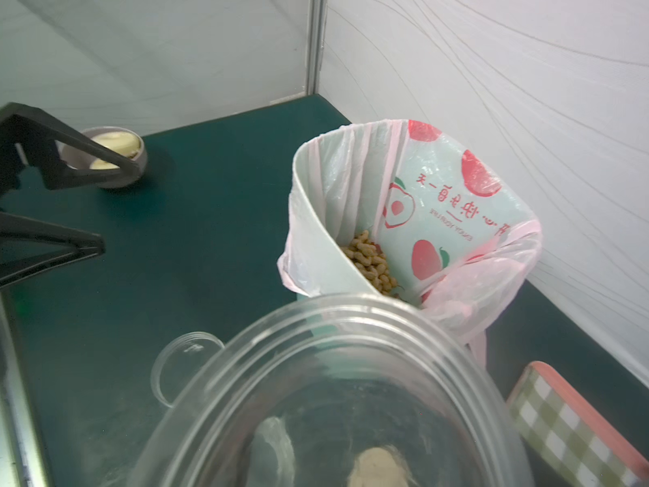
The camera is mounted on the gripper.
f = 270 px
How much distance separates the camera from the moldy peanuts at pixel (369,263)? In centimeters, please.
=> 40.6 cm
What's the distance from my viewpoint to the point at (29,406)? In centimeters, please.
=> 35.5 cm
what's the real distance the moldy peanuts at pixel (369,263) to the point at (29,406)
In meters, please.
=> 0.437 m
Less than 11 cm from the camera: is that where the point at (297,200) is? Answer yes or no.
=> No
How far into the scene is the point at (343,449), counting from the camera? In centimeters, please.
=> 11.1 cm
